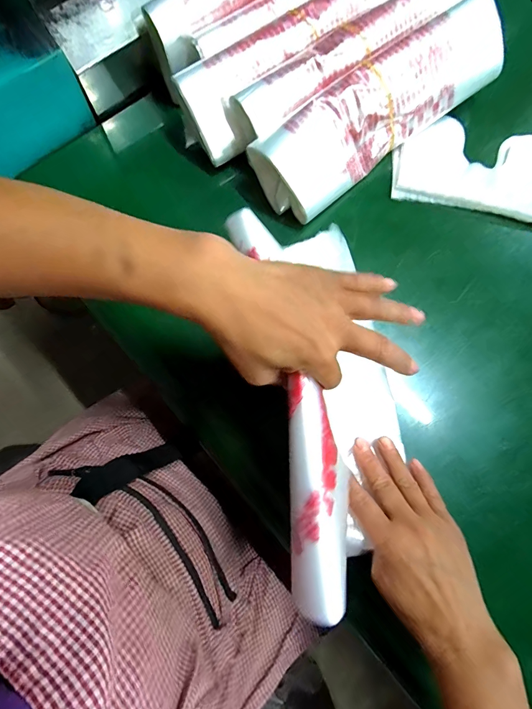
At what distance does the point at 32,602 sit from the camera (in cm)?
18.6

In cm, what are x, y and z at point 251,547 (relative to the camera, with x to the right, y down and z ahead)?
(-1.8, 24.6, 44.7)

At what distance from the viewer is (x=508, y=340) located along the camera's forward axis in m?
0.37

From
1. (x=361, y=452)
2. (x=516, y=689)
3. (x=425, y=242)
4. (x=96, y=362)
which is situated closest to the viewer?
(x=516, y=689)

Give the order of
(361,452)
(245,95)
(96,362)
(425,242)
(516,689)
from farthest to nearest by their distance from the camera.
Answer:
1. (96,362)
2. (425,242)
3. (245,95)
4. (361,452)
5. (516,689)

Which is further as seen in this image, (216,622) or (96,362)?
(96,362)

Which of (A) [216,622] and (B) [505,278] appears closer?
(A) [216,622]

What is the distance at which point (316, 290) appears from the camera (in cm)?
22.9

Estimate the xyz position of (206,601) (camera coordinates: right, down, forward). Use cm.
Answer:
(-5.8, 23.9, 34.1)

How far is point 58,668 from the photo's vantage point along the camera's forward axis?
173 mm

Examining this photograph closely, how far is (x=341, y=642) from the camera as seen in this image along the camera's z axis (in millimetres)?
783

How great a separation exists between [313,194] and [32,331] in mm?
994

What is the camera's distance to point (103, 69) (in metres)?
0.39

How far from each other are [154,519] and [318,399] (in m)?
0.22

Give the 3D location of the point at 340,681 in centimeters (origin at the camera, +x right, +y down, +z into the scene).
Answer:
(15.6, 68.4, 73.8)

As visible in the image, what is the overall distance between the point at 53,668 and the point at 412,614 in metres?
0.23

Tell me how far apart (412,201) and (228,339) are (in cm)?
32.2

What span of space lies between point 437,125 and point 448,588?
477 mm

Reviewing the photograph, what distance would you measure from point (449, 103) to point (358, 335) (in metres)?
0.35

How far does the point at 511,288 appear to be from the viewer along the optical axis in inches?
15.14

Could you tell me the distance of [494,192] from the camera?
0.40m

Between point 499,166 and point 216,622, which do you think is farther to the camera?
point 499,166

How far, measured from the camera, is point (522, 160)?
0.41m
